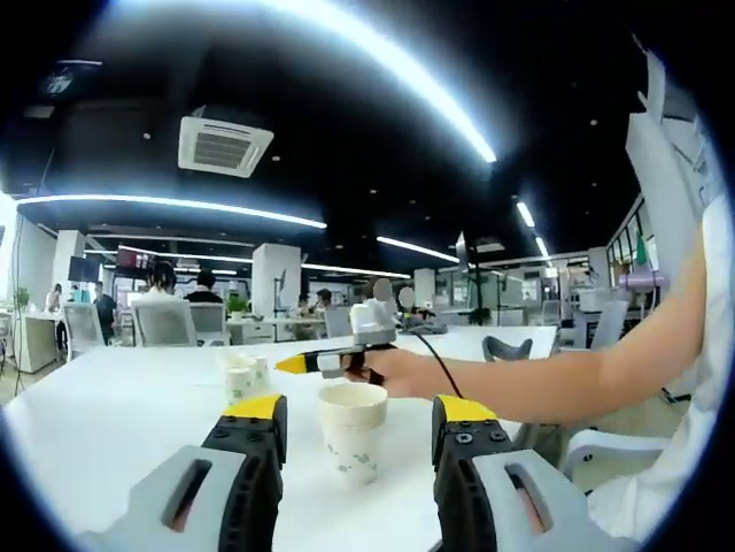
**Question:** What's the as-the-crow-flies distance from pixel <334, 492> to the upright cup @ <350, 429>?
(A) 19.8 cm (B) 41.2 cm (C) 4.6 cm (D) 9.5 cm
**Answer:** D

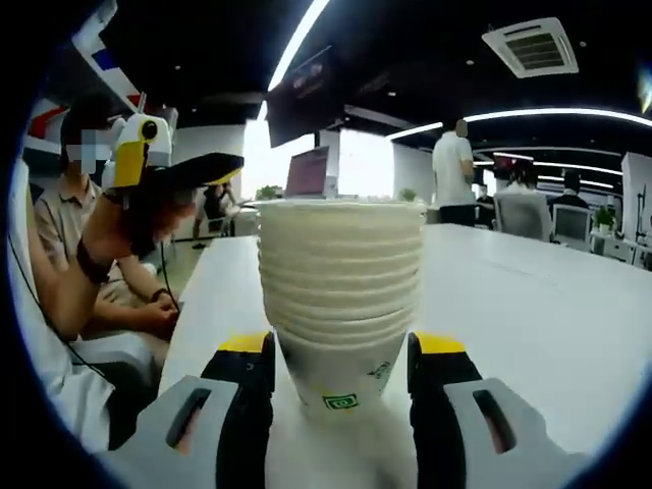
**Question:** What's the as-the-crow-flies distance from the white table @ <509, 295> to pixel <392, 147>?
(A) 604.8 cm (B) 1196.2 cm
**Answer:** A

